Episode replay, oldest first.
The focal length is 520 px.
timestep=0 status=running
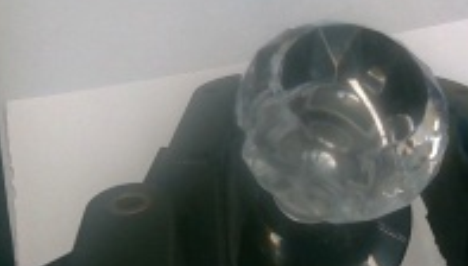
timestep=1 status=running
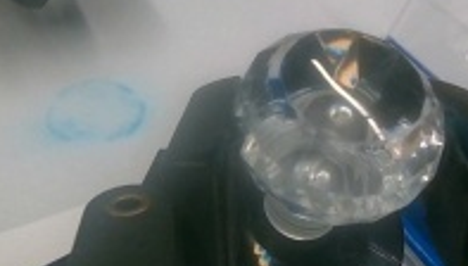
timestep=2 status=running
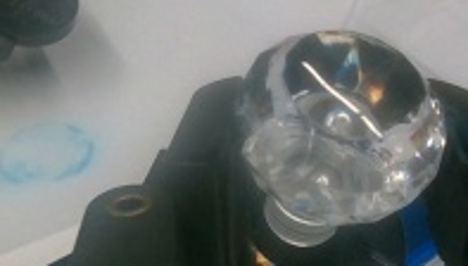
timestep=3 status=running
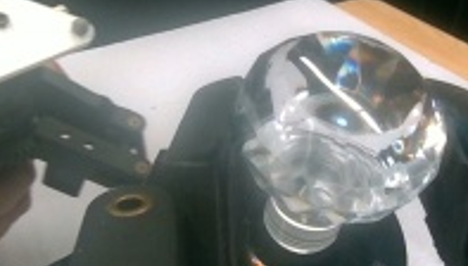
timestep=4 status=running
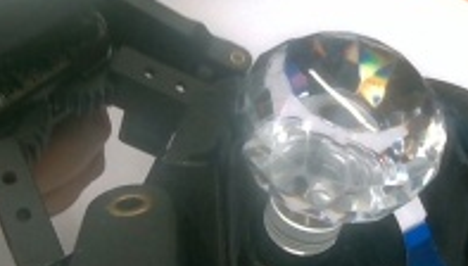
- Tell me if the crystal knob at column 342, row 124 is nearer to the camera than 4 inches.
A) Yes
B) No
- A
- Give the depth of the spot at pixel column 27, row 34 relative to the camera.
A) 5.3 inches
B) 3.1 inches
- A
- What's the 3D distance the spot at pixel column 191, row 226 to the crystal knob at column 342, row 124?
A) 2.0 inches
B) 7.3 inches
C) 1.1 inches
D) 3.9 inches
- C
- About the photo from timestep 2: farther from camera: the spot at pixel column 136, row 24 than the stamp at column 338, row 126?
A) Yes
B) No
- A
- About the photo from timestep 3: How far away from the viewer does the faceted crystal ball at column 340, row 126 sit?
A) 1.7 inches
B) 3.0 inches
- B
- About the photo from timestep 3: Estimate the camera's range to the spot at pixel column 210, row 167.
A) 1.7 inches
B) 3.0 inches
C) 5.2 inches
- B
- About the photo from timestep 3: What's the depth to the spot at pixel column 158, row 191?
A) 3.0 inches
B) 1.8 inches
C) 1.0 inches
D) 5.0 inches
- A
